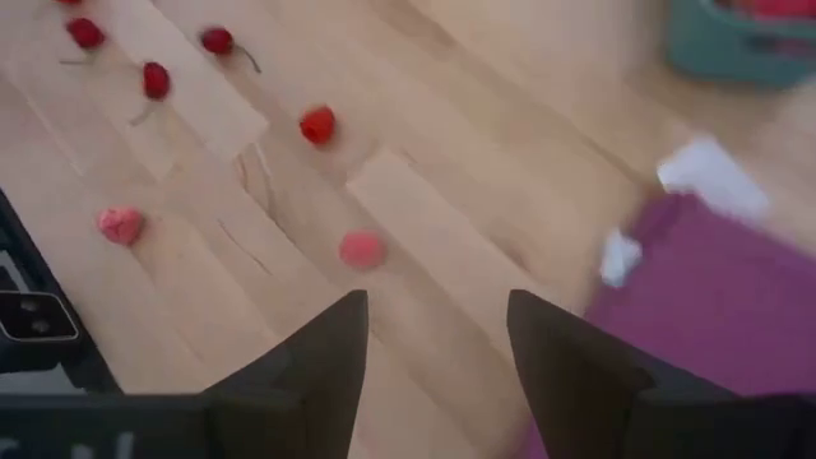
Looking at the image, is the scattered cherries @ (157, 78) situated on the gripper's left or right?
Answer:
left
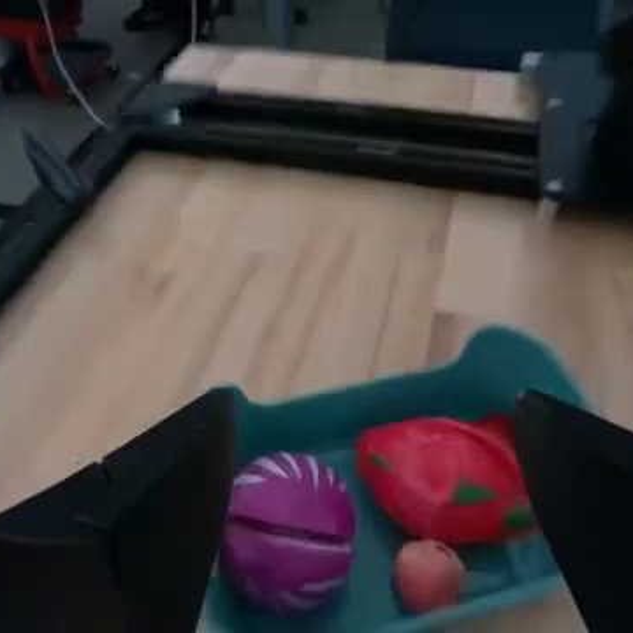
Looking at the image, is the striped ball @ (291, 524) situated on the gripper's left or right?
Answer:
left
